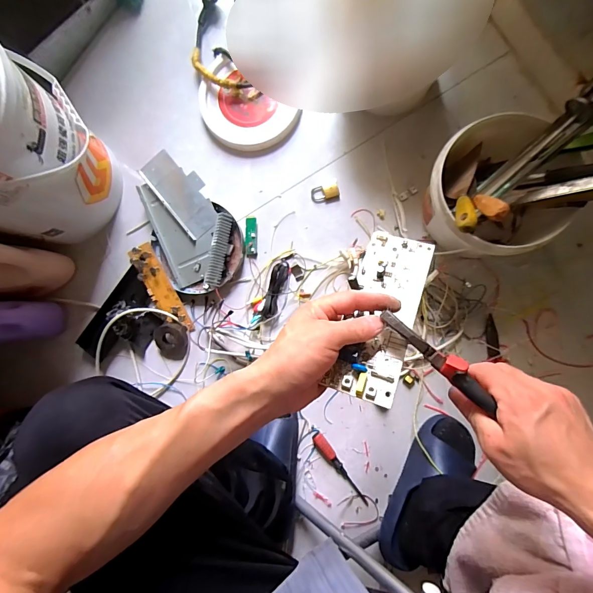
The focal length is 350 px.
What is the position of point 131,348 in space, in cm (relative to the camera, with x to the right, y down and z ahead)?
(-35.8, 11.4, 75.3)

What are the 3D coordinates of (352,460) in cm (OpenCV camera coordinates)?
(11.6, 33.6, 70.9)

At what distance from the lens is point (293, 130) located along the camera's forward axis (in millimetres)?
772

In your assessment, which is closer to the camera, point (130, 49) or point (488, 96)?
point (488, 96)

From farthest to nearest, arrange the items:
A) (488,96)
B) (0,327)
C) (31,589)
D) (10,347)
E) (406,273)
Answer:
1. (10,347)
2. (488,96)
3. (0,327)
4. (406,273)
5. (31,589)

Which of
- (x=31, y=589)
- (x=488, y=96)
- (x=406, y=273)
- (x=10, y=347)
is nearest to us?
(x=31, y=589)

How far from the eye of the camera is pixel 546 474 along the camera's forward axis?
0.261 meters

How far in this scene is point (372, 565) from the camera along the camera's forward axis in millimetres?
530

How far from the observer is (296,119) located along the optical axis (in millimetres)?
765

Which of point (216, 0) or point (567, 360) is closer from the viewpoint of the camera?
point (567, 360)

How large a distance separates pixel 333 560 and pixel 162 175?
0.734 metres

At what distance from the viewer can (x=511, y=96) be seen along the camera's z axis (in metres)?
0.727

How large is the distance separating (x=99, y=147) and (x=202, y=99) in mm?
241

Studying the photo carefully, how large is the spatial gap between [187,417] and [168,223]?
0.560 meters

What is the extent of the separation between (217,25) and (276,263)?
57.7 cm

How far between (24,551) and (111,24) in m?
1.026

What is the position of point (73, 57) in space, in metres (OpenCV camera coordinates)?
(-0.502, -0.540, 0.782)

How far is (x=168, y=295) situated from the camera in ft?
2.455

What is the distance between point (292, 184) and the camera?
0.760 metres

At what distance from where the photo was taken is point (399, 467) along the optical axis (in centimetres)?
69.5

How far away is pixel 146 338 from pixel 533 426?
71.3cm

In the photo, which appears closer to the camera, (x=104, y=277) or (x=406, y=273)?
(x=406, y=273)

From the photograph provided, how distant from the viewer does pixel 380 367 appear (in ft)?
1.084
